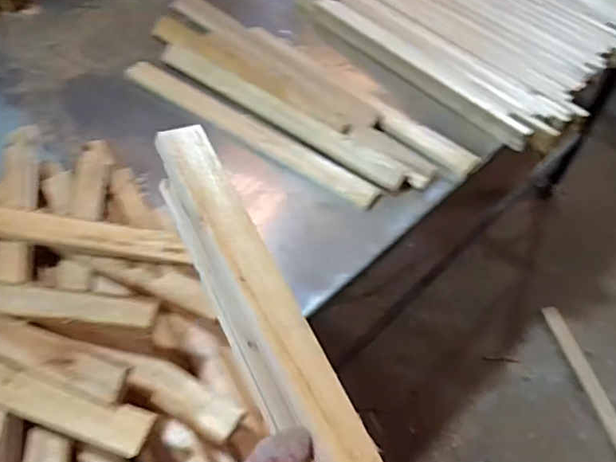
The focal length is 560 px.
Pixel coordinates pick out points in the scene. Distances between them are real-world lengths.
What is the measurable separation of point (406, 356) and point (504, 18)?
783 millimetres

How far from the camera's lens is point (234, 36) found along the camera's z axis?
97.3cm

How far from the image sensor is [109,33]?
1.016 meters

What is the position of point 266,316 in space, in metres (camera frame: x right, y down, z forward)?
(-0.031, 0.064, 0.419)

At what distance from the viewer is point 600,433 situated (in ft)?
4.312

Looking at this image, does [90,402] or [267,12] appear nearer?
[90,402]

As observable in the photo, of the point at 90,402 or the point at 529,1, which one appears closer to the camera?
the point at 90,402

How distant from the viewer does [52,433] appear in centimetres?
58.2

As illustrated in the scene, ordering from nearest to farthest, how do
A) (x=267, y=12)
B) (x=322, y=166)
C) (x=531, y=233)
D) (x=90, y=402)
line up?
(x=90, y=402), (x=322, y=166), (x=267, y=12), (x=531, y=233)

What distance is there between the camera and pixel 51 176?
2.645ft

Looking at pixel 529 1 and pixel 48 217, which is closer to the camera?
pixel 48 217

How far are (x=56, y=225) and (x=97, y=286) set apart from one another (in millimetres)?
90

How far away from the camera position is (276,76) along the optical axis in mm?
924

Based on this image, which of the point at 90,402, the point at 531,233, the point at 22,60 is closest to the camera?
the point at 90,402

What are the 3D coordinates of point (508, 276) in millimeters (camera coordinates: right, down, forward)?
(544, 124, 1503)

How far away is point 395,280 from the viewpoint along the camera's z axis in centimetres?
144.3

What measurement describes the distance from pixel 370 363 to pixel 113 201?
78.5 cm

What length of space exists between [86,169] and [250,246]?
445 millimetres

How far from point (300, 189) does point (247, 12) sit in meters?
0.460

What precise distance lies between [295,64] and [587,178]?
4.212 ft

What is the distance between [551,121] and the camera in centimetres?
89.9

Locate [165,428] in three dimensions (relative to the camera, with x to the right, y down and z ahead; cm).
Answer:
(-15.5, 21.4, 60.6)

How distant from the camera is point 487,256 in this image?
1.516 meters
